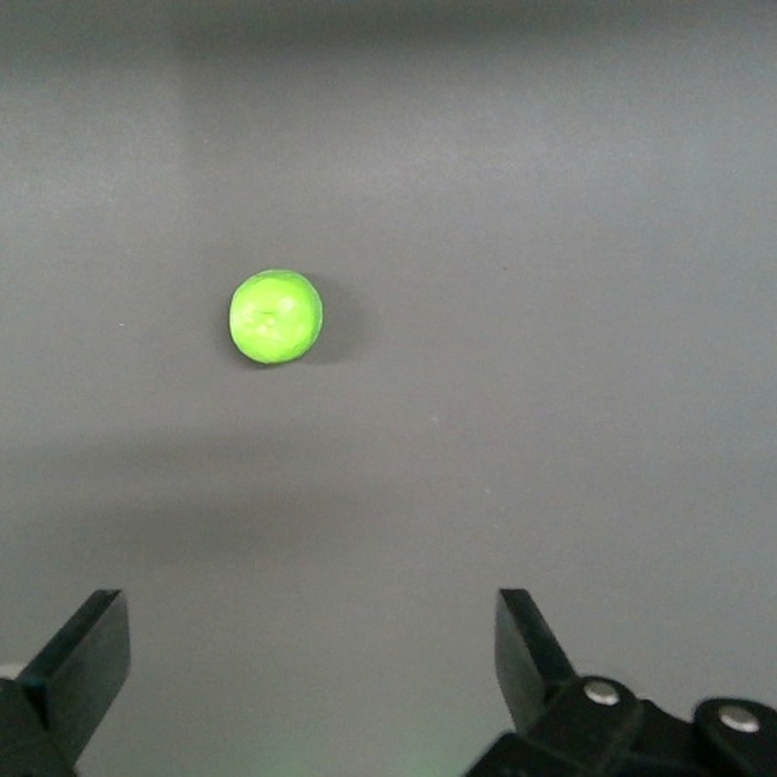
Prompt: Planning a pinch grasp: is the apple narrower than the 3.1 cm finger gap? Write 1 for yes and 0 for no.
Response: 0

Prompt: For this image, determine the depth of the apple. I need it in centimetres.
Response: 48.1 cm

